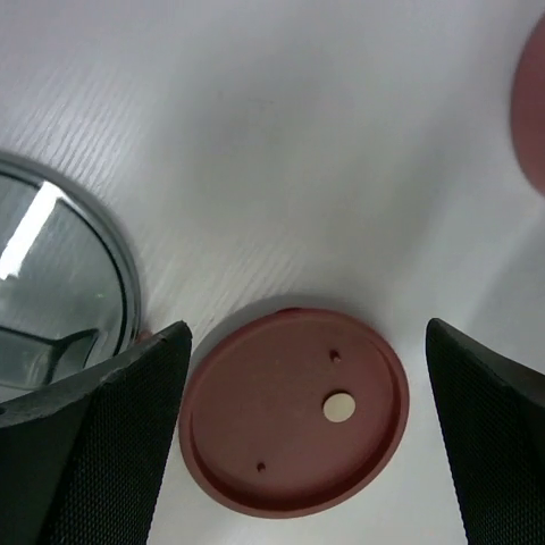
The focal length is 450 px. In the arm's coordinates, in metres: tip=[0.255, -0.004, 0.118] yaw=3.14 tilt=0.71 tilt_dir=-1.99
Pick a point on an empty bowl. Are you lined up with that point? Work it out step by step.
Empty bowl: pixel (18, 261)
Going straight down, the gripper lands at: (241, 264)
Offset right in the image ≈ -0.107 m
Offset up in the image ≈ 0.011 m
Image right, in the arm's axes = (cos(yaw), sin(yaw)) = (cos(3.14), sin(3.14)) = (-1.000, 0.002)
Image up, in the arm's axes = (-sin(yaw), cos(yaw)) = (-0.002, -1.000)
Move = offset right × image right + offset up × image up = -0.107 × (-1.000, 0.002) + 0.011 × (-0.002, -1.000) = (0.107, -0.011) m
Goal = tip + move = (0.255, -0.004) + (0.107, -0.011) = (0.362, -0.015) m
Distance to move = √(0.107² + (-0.011)²) = 0.108 m
Lined up (within 0.02 m)? 0.108 ≥ 0.02, so no
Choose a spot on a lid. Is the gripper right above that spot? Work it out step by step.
Lid: pixel (279, 420)
Going straight down, the gripper lands at: (241, 264)
Offset right in the image ≈ 0.020 m
Offset up in the image ≈ -0.103 m
Image right, in the arm's axes = (cos(yaw), sin(yaw)) = (cos(3.14), sin(3.14)) = (-1.000, 0.002)
Image up, in the arm's axes = (-sin(yaw), cos(yaw)) = (-0.002, -1.000)
Move = offset right × image right + offset up × image up = 0.020 × (-1.000, 0.002) + (-0.103) × (-0.002, -1.000) = (-0.020, 0.103) m
Goal = tip + move = (0.255, -0.004) + (-0.020, 0.103) = (0.235, 0.099) m
Distance to move = √((-0.020)² + 0.103²) = 0.105 m
Lined up (within 0.02 m)? 0.105 ≥ 0.02, so no
